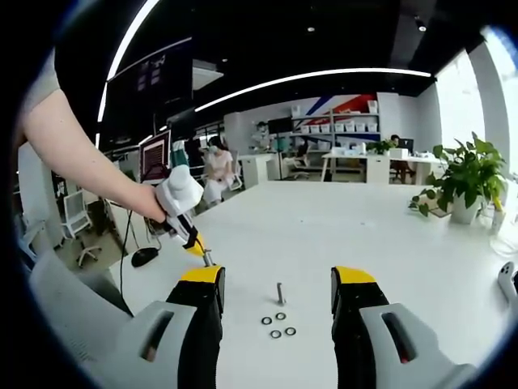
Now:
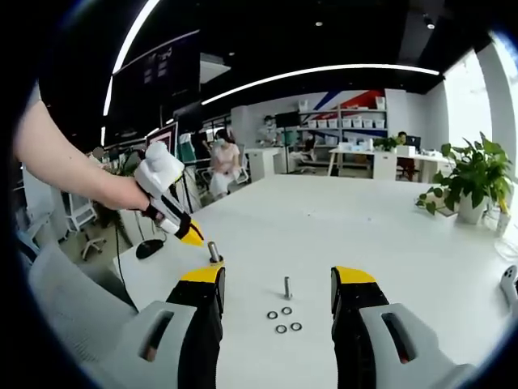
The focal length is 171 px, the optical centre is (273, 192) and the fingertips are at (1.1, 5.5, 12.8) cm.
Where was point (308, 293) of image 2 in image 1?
[302, 299]
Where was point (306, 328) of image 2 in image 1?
[300, 332]
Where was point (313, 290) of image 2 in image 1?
[307, 295]
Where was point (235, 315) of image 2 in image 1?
[232, 321]
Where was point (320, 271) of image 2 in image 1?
[313, 276]
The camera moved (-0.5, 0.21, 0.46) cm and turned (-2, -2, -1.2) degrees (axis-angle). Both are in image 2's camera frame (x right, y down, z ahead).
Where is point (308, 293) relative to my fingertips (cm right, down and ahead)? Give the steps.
Match in image 1: (302, 299)
Lens distortion: too large to triangulate
Depth: about 28.7 cm
Right of the camera: about 6.8 cm
Down from the camera: about 19.7 cm
Offset = (right, down, depth) - fingertips = (6.8, 19.7, 28.7) - (1.1, 5.5, 12.8) = (5.7, 14.2, 15.9) cm
Between the fingers? no
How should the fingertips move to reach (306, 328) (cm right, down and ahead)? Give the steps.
Match in image 1: (300, 332)
Lens distortion: too large to triangulate
Depth: about 21.3 cm
Right of the camera: about 5.3 cm
Down from the camera: about 22.4 cm
Offset = (right, down, depth) - fingertips = (5.3, 22.4, 21.3) - (1.1, 5.5, 12.8) = (4.2, 16.9, 8.5) cm
Between the fingers? no
